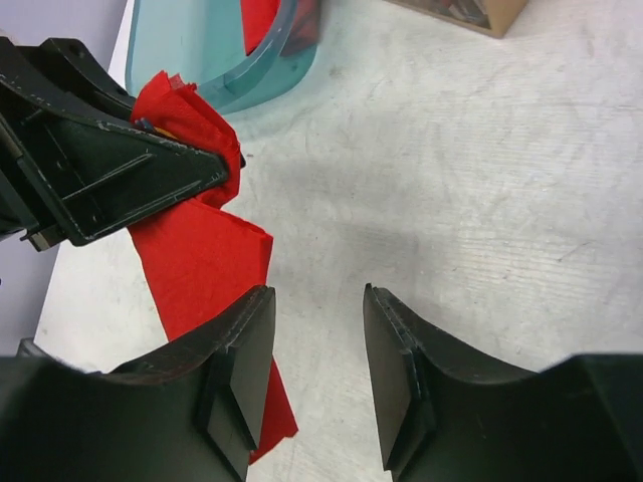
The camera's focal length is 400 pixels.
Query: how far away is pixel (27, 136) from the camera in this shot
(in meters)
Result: 0.182m
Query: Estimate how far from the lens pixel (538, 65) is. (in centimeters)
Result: 29.7cm
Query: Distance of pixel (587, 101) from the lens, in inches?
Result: 10.8in
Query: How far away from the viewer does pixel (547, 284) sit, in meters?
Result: 0.270m
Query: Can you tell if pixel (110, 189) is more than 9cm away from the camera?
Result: yes
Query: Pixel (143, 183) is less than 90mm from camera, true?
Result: no
